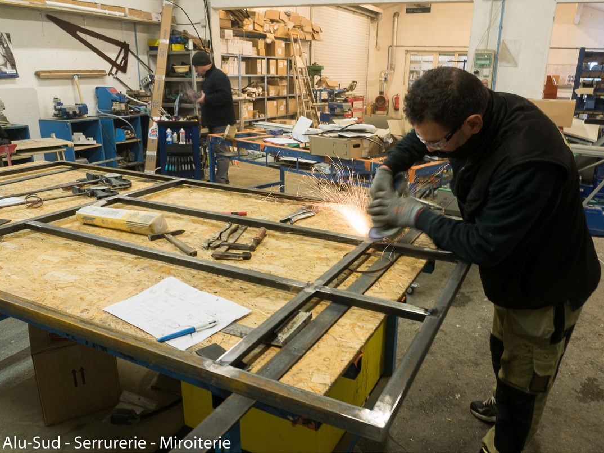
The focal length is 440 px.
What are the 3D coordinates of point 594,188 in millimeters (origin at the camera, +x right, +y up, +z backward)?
(3704, 487, -5568)

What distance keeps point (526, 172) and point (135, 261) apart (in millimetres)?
1501

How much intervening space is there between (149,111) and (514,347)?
7.36 metres

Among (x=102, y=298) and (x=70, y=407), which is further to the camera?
(x=70, y=407)

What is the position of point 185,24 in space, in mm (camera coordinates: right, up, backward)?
(-2091, 3634, -8011)

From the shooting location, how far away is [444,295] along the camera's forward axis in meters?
1.56

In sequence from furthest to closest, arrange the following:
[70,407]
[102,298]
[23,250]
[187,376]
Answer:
1. [70,407]
2. [23,250]
3. [102,298]
4. [187,376]

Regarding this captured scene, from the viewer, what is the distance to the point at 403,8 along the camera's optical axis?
560 inches

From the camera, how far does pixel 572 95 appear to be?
420 inches

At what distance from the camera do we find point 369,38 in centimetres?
1459

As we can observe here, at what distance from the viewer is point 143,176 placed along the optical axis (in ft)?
10.4

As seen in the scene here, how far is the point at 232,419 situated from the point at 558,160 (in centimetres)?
116

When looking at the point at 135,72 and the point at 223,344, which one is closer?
the point at 223,344

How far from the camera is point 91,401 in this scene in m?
2.45

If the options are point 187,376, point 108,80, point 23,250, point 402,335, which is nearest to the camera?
point 187,376

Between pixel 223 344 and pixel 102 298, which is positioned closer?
pixel 223 344

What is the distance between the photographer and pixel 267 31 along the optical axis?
960cm

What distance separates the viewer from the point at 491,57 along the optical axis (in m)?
5.72

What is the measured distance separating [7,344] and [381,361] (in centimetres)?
255

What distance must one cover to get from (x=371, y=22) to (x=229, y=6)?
839 centimetres

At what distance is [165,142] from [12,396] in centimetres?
399

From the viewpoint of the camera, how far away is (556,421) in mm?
2450

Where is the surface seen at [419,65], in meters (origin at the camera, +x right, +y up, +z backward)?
(3.92, 5.37, -14.75)
